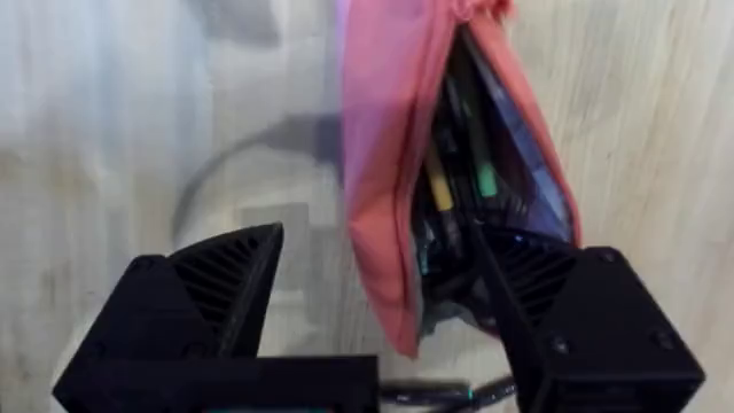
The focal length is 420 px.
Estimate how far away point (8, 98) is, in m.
0.262
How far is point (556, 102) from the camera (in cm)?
26.9
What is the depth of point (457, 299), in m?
0.259
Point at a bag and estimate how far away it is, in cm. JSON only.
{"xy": [429, 59], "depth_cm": 17.2}
